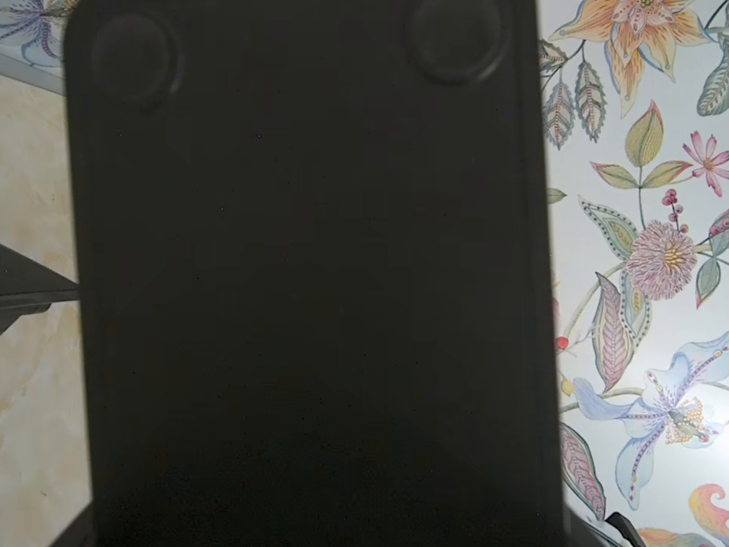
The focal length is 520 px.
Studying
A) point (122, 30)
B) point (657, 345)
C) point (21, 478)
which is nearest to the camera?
point (122, 30)

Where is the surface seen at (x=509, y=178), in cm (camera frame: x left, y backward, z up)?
(-1.9, -6.8, 1.2)

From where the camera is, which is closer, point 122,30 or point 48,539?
point 122,30

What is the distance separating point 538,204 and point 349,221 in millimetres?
25

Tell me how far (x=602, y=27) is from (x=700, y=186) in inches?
9.77

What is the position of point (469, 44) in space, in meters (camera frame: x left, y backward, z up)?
(-0.013, -0.064, 0.027)

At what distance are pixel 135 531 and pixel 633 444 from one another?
0.848 meters

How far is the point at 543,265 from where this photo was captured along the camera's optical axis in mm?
70

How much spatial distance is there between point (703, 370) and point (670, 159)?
28.2 centimetres

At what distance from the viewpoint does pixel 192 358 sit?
0.070 meters

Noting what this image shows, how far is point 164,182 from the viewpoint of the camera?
0.216 ft

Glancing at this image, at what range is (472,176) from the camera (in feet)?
0.222

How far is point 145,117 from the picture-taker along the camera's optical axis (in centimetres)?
6.4

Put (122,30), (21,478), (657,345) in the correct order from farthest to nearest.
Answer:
1. (657,345)
2. (21,478)
3. (122,30)

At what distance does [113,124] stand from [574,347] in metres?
0.793

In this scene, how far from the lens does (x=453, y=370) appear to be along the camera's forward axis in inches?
2.82

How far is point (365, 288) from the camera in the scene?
69mm

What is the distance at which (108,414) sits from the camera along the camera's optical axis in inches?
2.79

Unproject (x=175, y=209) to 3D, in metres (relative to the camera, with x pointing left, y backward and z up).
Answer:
(0.025, -0.067, 0.008)

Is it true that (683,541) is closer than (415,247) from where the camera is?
No

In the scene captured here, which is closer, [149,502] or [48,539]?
[149,502]

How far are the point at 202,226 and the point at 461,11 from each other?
0.138ft

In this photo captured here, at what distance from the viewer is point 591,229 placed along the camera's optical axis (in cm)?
75.5
